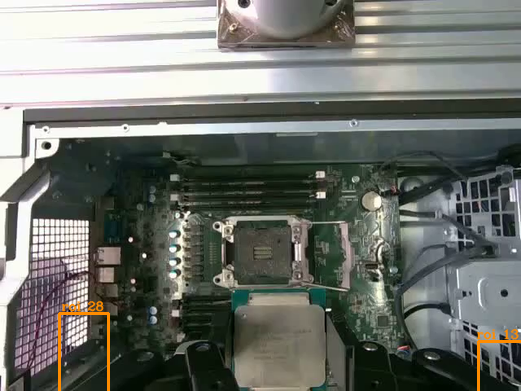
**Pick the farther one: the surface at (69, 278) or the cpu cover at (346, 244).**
cpu cover at (346, 244)

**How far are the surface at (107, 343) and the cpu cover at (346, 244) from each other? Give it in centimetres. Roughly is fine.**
26

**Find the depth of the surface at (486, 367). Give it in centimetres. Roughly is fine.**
30

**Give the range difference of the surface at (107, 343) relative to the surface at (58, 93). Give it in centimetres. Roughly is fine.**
-6

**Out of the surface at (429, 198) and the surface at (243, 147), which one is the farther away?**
surface at (429, 198)

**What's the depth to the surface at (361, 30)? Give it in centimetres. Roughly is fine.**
37

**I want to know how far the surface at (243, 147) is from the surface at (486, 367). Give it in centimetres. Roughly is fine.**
30

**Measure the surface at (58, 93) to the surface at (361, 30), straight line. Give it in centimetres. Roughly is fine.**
36

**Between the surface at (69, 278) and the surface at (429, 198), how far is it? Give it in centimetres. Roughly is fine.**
36

